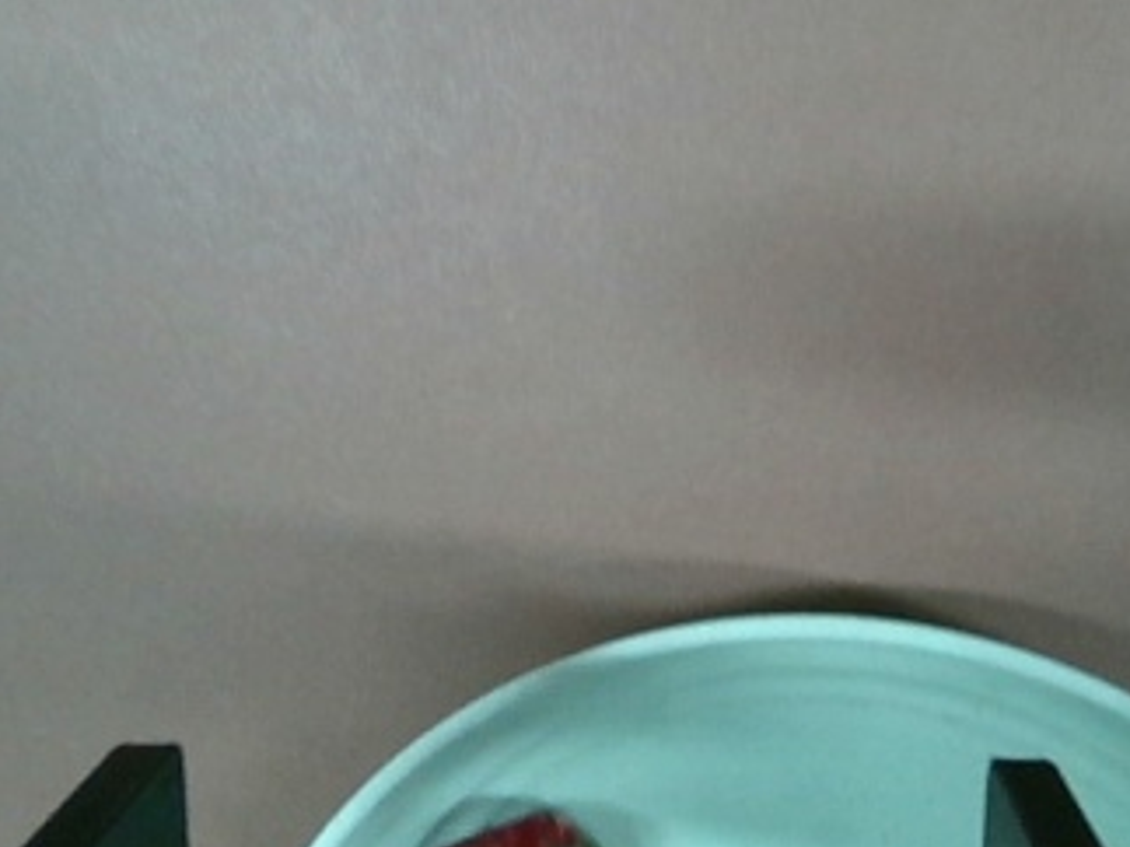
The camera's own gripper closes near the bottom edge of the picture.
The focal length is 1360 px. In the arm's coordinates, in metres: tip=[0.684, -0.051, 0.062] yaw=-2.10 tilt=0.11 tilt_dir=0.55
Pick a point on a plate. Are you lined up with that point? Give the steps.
Plate: pixel (771, 708)
Where the gripper would land: (640, 698)
Offset right in the picture ≈ 0.020 m
Offset up in the picture ≈ -0.003 m
Picture right, in the arm's axes = (cos(yaw), sin(yaw)) = (cos(-2.10), sin(-2.10)) = (-0.505, -0.863)
Picture up, in the arm's axes = (-sin(yaw), cos(yaw)) = (0.863, -0.505)
Move = offset right · picture right + offset up · picture up = 0.020 · (-0.505, -0.863) + (-0.003) · (0.863, -0.505) = (-0.013, -0.016) m
Goal = tip + move = (0.684, -0.051) + (-0.013, -0.016) = (0.671, -0.067) m
Length of the move = √((-0.013)² + (-0.016)²) = 0.021 m
Lined up (within 0.02 m)? 0.021 ≥ 0.02, so no
